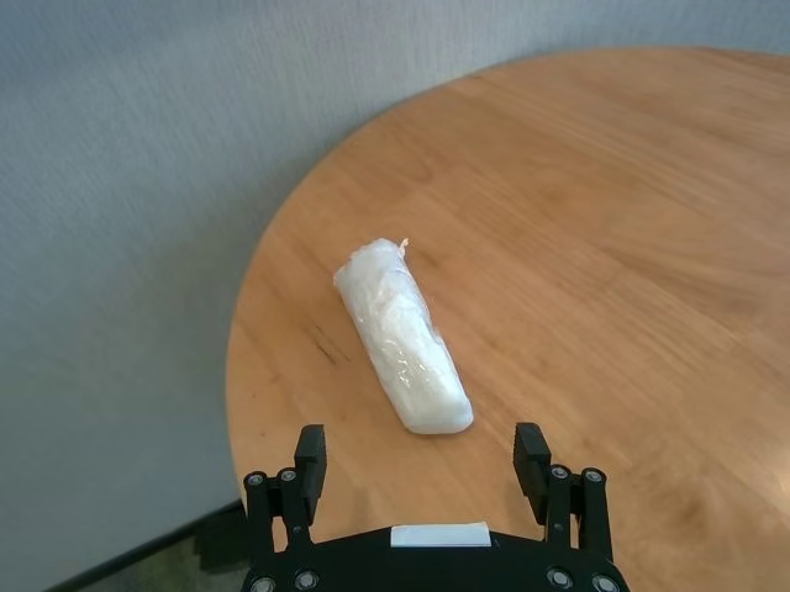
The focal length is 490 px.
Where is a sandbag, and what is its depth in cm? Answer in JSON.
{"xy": [401, 352], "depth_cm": 26.6}
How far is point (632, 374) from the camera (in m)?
0.279
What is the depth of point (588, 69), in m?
0.472
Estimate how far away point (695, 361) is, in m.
0.278
